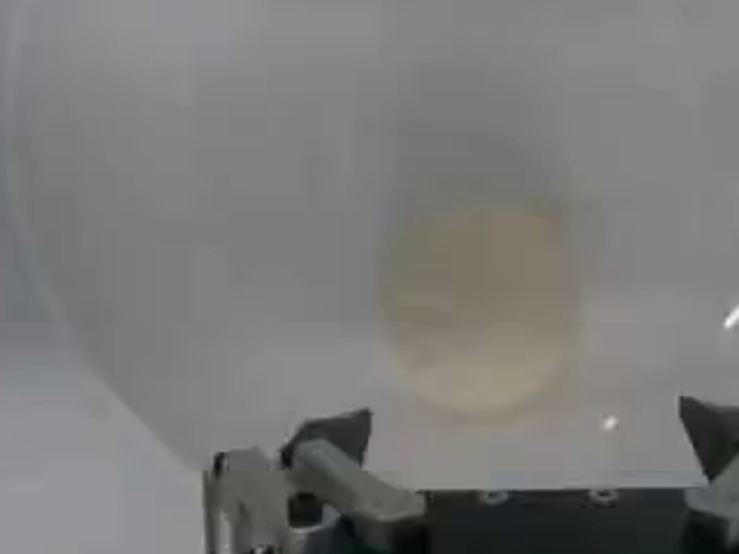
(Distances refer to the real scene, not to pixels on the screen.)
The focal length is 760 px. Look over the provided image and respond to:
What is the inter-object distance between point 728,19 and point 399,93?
16.0cm

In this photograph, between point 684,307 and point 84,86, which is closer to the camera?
point 84,86

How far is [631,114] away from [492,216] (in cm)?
7.8

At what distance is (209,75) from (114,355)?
4.01 inches

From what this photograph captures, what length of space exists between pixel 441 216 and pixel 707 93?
0.452 ft

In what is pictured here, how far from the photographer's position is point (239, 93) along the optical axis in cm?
27.8

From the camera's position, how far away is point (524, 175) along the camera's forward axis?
30.2 centimetres

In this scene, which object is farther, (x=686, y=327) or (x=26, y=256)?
(x=686, y=327)

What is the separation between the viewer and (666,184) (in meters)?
0.32

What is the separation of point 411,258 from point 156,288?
3.60 inches

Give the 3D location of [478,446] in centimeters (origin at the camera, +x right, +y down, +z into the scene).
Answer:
(4.5, 6.8, 30.5)

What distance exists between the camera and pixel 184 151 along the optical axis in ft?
0.91

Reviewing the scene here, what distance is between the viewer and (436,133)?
29.4 centimetres

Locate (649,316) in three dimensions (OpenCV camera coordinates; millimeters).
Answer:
(123, 18, 318)

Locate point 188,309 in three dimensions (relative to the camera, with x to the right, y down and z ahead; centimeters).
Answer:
(-6.2, 1.1, 27.9)

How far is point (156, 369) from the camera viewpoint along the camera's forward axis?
0.28 meters

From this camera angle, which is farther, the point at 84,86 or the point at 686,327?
the point at 686,327

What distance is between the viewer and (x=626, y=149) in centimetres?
31.1

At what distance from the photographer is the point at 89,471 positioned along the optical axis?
277 millimetres

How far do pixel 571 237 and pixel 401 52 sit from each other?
102mm

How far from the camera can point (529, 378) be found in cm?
30.8
